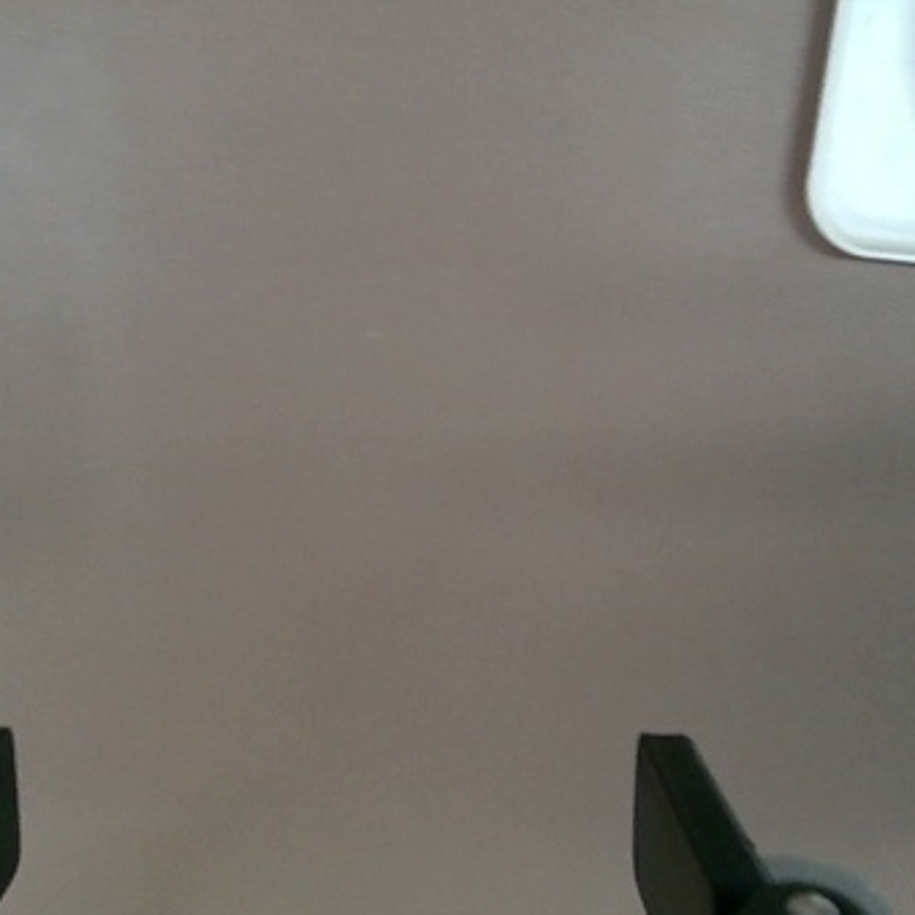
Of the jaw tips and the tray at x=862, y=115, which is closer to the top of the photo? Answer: the tray at x=862, y=115
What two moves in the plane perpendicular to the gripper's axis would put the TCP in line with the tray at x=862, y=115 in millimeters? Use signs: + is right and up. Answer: (232, 166)
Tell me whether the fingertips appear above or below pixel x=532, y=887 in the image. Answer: above
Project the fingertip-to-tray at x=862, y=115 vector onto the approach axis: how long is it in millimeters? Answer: 348
